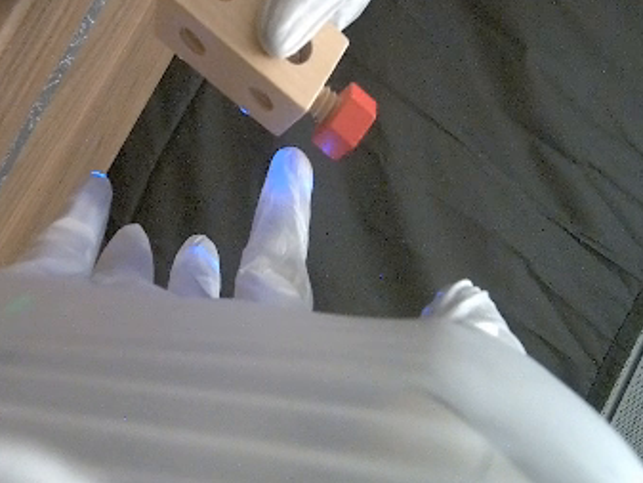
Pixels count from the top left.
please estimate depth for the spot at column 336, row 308 25 in
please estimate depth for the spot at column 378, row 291 26 in
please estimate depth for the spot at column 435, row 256 27 in
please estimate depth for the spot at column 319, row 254 25 in
